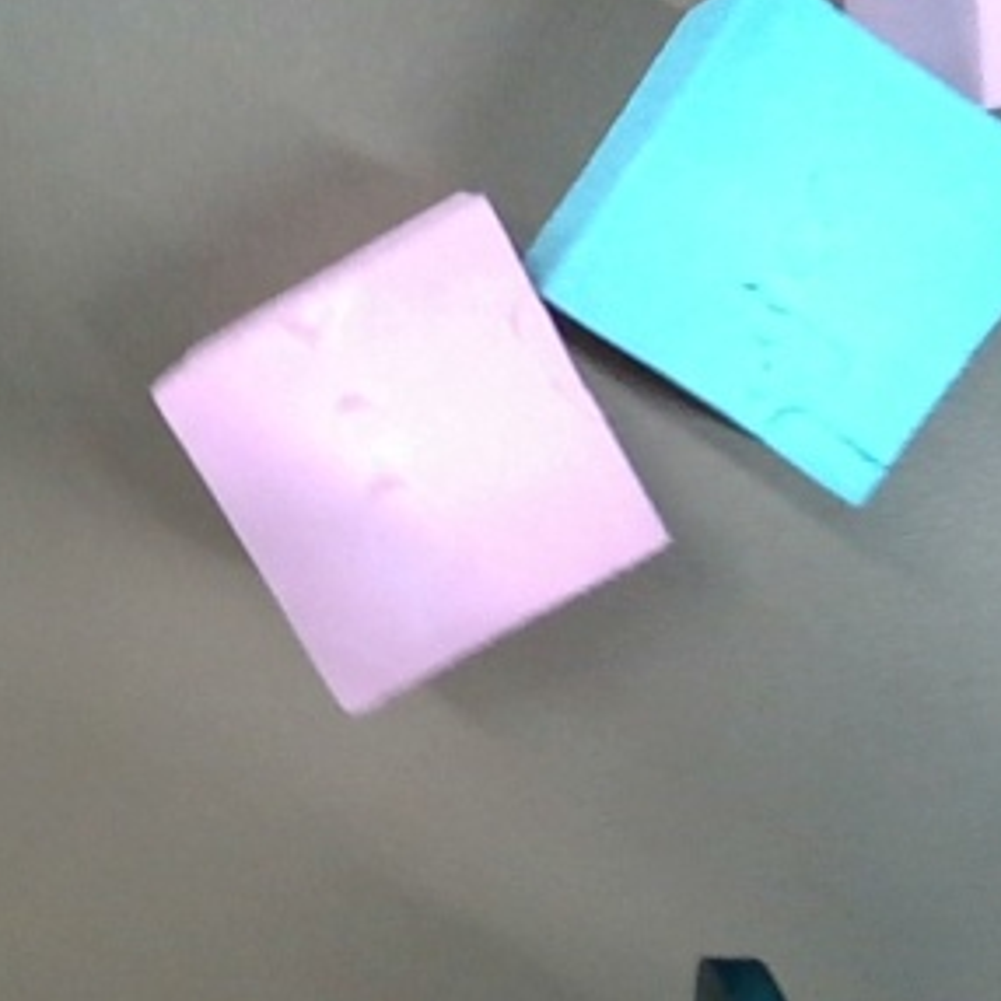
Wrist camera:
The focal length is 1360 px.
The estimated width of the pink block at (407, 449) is 5.9cm.
